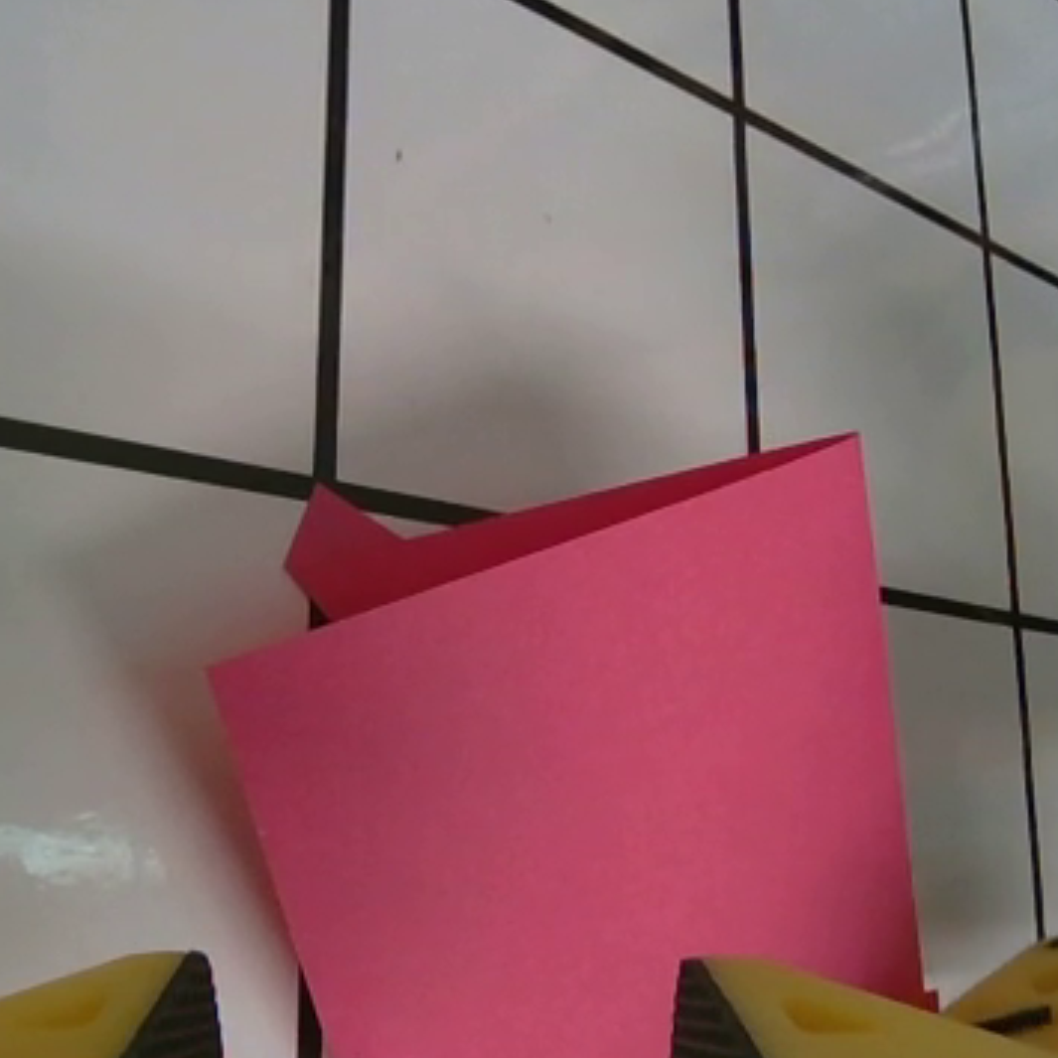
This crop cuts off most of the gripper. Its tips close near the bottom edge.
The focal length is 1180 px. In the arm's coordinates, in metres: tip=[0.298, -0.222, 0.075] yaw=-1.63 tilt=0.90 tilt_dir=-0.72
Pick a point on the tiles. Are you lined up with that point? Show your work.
Tiles: pixel (526, 260)
Where the gripper would land if lowered straight down: (108, 941)
Offset right in the image ≈ 0.068 m
Offset up in the image ≈ 0.111 m
Image right, in the arm's axes = (cos(yaw), sin(yaw)) = (cos(-1.63), sin(-1.63)) = (-0.059, -0.998)
Image up, in the arm's axes = (-sin(yaw), cos(yaw)) = (0.998, -0.059)
Move = offset right × image right + offset up × image up = 0.068 × (-0.059, -0.998) + 0.111 × (0.998, -0.059) = (0.107, -0.074) m
Goal = tip + move = (0.298, -0.222) + (0.107, -0.074) = (0.405, -0.296) m
Length of the move = √(0.107² + (-0.074)²) = 0.130 m
Lined up (within 0.02 m)? 0.130 ≥ 0.02, so no
